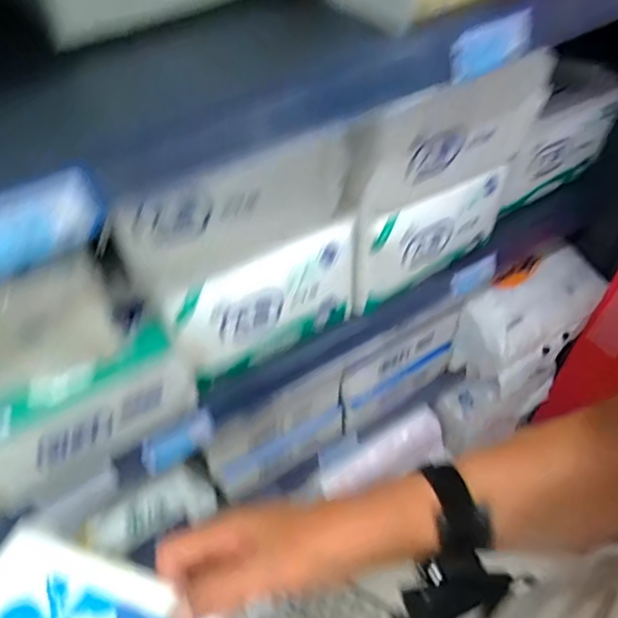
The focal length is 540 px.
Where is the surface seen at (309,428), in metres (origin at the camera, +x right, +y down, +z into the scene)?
(0.000, 0.191, 0.857)

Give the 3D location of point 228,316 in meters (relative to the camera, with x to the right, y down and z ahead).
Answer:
(-0.088, 0.008, 0.588)

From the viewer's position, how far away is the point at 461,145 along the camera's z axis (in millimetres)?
602

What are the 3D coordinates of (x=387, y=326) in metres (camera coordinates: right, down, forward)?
(0.112, 0.026, 0.782)

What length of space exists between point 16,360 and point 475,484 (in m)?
0.399

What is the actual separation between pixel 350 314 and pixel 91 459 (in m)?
0.366

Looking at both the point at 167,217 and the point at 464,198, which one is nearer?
the point at 167,217

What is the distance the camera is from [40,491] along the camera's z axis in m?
0.547

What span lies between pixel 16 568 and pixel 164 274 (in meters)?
0.302

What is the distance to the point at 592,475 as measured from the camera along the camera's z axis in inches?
13.46

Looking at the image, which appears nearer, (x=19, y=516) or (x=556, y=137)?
(x=19, y=516)

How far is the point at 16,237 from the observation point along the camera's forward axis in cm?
35.1

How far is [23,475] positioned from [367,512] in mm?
380

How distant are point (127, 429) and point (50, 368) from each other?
0.384 feet

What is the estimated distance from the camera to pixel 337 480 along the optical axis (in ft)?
3.167

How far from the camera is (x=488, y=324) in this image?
902 millimetres

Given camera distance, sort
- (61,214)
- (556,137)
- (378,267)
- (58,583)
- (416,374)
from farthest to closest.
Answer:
(416,374) → (556,137) → (378,267) → (61,214) → (58,583)

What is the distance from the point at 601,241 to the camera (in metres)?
0.925

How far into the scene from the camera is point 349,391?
0.872 meters

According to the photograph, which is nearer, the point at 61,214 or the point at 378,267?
the point at 61,214

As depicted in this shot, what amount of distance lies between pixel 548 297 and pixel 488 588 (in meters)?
0.667

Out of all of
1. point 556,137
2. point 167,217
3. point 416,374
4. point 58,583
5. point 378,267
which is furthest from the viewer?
point 416,374

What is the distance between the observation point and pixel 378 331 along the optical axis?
2.561ft
